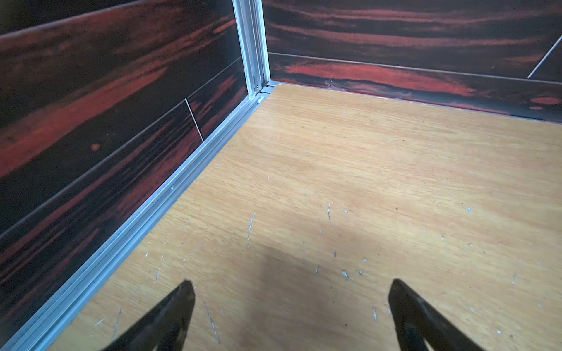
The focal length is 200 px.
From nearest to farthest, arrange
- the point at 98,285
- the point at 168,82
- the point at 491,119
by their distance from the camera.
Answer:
the point at 98,285, the point at 168,82, the point at 491,119

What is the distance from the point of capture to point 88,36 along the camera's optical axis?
0.624 feet

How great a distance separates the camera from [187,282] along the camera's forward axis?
0.09m

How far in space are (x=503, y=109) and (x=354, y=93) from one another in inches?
9.31

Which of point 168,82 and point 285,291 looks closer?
point 285,291

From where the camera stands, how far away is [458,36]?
292 mm

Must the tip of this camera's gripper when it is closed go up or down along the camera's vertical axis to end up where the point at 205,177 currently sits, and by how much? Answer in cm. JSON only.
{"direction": "up", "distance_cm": 4.7}

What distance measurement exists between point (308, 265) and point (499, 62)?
394 mm

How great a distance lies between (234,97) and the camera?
0.41 metres

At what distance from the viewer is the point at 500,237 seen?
18.5 cm

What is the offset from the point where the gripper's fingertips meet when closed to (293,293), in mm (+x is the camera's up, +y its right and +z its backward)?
(-43, 9, -69)

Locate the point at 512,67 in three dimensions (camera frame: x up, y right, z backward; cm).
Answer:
(14.9, 33.7, -28.8)

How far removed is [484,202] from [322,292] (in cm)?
19.9

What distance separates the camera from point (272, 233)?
202mm

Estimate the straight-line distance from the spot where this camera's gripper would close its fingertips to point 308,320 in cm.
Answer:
8.1

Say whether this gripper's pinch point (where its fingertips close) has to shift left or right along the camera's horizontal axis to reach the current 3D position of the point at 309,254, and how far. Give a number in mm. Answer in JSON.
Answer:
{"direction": "right", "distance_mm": 25}

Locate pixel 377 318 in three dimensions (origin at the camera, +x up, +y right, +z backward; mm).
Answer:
(-58, 41, -85)

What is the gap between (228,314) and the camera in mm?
158

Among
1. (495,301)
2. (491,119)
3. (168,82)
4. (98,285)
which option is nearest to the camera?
(495,301)

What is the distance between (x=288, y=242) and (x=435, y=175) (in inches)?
7.66

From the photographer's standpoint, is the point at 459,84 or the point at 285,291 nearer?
the point at 285,291

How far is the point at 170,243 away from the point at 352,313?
0.596 feet

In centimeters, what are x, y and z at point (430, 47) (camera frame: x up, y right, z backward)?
(19.0, 23.3, -31.2)

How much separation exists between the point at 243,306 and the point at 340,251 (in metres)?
0.10

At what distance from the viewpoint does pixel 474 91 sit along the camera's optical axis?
0.32 metres

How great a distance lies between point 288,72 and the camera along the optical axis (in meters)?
0.43

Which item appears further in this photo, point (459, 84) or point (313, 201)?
point (459, 84)
